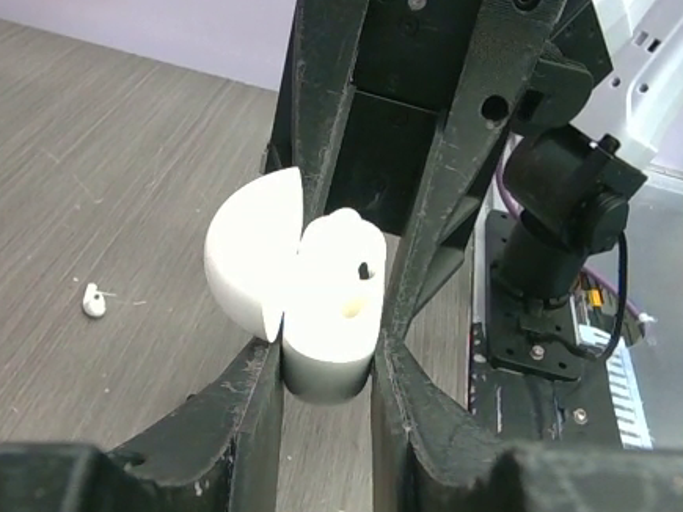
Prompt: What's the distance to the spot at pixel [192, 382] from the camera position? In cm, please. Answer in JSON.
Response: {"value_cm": 38.9}

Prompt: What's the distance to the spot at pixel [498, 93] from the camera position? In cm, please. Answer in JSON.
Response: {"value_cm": 18.1}

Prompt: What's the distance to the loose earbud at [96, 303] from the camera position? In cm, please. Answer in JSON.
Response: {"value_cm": 41.4}

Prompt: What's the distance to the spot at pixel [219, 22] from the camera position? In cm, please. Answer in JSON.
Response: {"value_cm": 73.6}

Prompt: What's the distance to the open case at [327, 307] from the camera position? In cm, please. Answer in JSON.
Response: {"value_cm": 12.9}

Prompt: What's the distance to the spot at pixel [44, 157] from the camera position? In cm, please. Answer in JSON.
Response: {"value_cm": 54.1}

